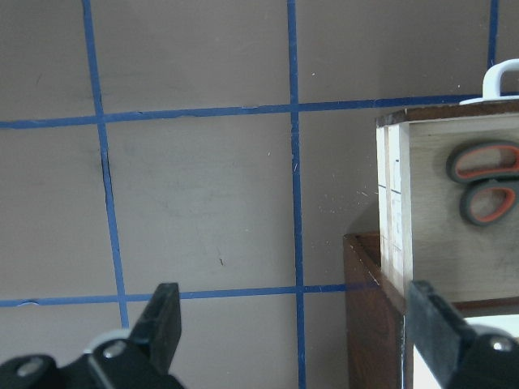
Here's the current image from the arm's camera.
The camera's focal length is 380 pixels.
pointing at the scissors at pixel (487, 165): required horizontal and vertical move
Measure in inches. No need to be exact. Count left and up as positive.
-8, +1
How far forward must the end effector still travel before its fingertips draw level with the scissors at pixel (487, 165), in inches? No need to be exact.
8
